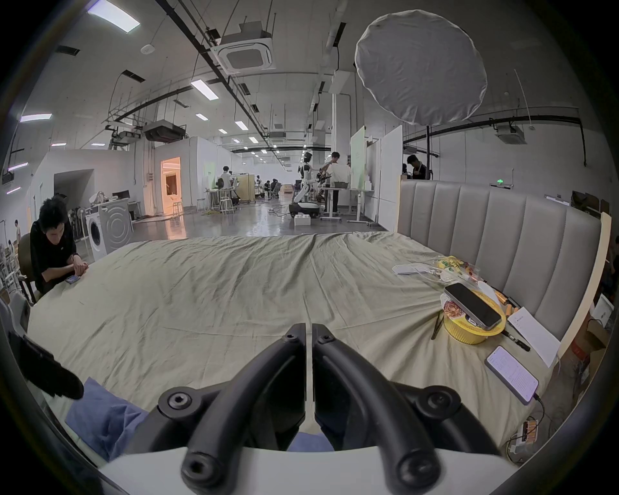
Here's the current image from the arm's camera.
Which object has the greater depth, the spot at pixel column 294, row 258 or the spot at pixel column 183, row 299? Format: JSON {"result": "spot at pixel column 294, row 258"}
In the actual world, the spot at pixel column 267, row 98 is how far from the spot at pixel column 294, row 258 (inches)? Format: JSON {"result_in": 304.9}
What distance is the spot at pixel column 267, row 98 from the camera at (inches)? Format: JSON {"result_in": 216.6}
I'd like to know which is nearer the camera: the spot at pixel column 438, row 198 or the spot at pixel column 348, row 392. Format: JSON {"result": "spot at pixel column 348, row 392"}
